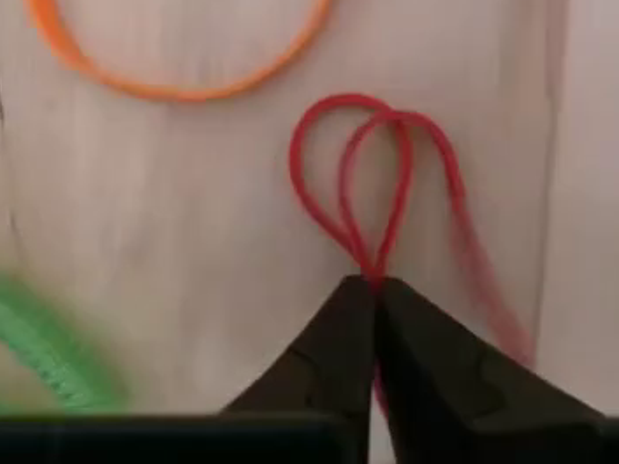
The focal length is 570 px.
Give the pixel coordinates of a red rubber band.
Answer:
[371,187]

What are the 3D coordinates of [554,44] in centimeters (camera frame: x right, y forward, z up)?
(4.4, 9.8, 3.3)

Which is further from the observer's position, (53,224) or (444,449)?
(53,224)

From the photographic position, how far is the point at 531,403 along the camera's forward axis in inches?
2.39

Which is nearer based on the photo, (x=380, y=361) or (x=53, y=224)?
(x=380, y=361)

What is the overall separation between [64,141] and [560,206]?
0.308 ft

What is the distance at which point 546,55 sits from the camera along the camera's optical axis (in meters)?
0.10

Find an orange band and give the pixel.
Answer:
[197,11]

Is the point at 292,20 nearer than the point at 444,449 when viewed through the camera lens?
No

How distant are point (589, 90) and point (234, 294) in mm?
76

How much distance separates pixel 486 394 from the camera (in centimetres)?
6.3

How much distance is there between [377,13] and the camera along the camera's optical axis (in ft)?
0.33

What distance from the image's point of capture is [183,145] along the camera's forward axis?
0.352 ft

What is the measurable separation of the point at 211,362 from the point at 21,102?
0.204 ft

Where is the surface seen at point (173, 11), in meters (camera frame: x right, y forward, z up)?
(-0.025, 0.103, 0.040)

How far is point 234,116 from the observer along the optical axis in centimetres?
10.5

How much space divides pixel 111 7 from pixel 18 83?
2.3 cm

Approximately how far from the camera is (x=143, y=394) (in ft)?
0.38

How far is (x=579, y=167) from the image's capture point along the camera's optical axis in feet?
0.33
